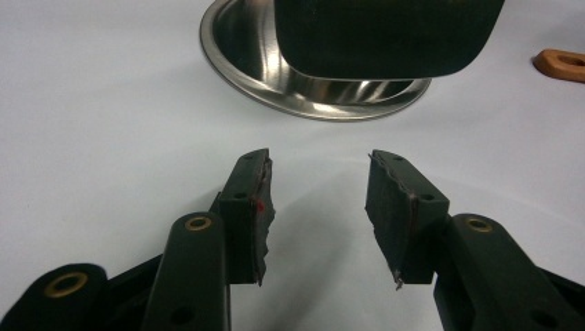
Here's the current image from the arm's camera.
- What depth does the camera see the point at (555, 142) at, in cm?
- About 17.0 cm from the camera.
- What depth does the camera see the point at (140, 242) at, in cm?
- About 10.7 cm from the camera.
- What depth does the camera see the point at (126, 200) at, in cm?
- About 11.6 cm from the camera.
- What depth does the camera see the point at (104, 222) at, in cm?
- About 10.9 cm from the camera.
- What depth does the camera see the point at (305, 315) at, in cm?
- About 10.1 cm from the camera.
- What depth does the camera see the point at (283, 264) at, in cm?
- About 11.0 cm from the camera.
